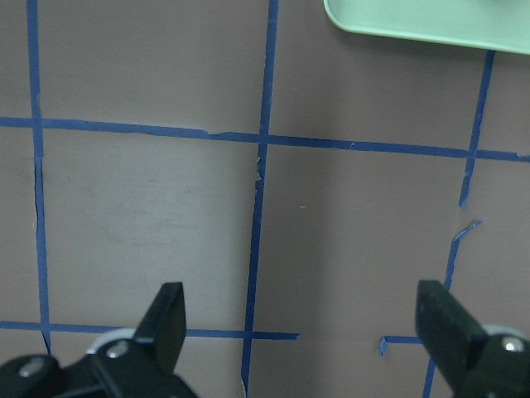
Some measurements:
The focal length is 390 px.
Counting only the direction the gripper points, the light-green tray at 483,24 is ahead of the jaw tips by 298 mm.
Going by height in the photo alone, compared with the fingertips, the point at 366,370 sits lower.
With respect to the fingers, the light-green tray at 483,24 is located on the right.
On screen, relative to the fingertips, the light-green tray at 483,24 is higher.
